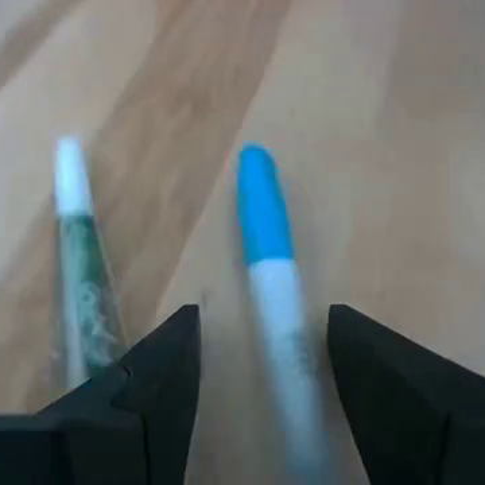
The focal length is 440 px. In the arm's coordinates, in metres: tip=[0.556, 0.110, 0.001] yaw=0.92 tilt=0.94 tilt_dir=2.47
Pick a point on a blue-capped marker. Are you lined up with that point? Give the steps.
Blue-capped marker: pixel (264, 275)
Going straight down, the gripper lands at: (265, 320)
Offset right in the image ~ 0.001 m
Offset up in the image ~ 0.009 m
Image right, in the arm's axes = (cos(yaw), sin(yaw)) = (cos(0.92), sin(0.92)) = (0.606, 0.796)
Image up, in the arm's axes = (-sin(yaw), cos(yaw)) = (-0.796, 0.606)
Move = offset right * image right + offset up * image up = 0.001 * (0.606, 0.796) + 0.009 * (-0.796, 0.606) = (-0.007, 0.006) m
New position = tip + move = (0.556, 0.110) + (-0.007, 0.006) = (0.549, 0.116) m
Length of the move = sqrt((-0.007)**2 + 0.006**2) = 0.009 m
Lined up (within 0.02 m)? 0.009 < 0.02, so yes
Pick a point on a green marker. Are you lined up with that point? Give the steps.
Green marker: pixel (77, 256)
Going straight down, the gripper lands at: (265, 320)
Offset right in the image ~ -0.048 m
Offset up in the image ~ 0.015 m
Image right, in the arm's axes = (cos(yaw), sin(yaw)) = (cos(0.92), sin(0.92)) = (0.606, 0.796)
Image up, in the arm's axes = (-sin(yaw), cos(yaw)) = (-0.796, 0.606)
Move = offset right * image right + offset up * image up = -0.048 * (0.606, 0.796) + 0.015 * (-0.796, 0.606) = (-0.041, -0.029) m
New position = tip + move = (0.556, 0.110) + (-0.041, -0.029) = (0.515, 0.081) m
Length of the move = sqrt((-0.041)**2 + (-0.029)**2) = 0.050 m
Lined up (within 0.02 m)? 0.050 >= 0.02, so no
